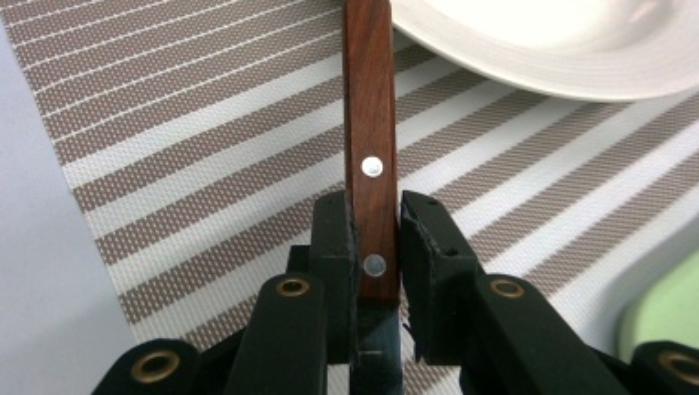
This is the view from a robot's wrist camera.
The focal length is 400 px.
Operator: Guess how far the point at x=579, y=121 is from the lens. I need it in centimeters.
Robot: It's 18.5 cm away.
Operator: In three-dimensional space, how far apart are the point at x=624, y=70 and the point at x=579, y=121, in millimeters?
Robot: 29 mm
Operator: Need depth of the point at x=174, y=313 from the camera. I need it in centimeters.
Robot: Depth: 13.0 cm.
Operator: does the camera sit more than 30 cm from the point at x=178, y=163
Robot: No.
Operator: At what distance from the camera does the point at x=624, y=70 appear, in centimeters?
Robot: About 16.1 cm.
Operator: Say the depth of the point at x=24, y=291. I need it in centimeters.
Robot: 12.7 cm, roughly.
